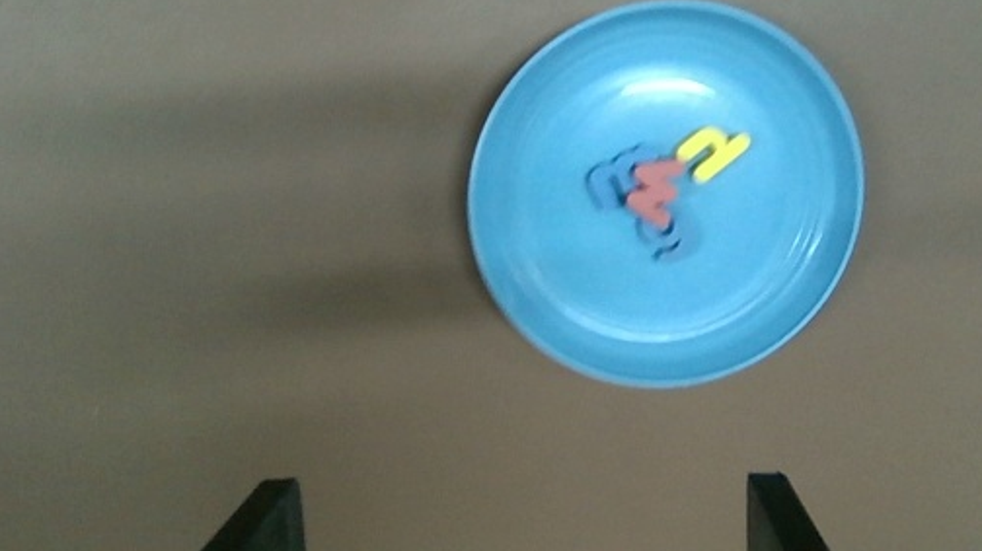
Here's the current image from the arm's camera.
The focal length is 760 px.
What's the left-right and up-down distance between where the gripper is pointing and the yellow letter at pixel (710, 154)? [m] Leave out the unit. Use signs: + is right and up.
0.082, 0.062

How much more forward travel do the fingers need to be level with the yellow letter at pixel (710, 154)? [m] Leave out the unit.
0.234

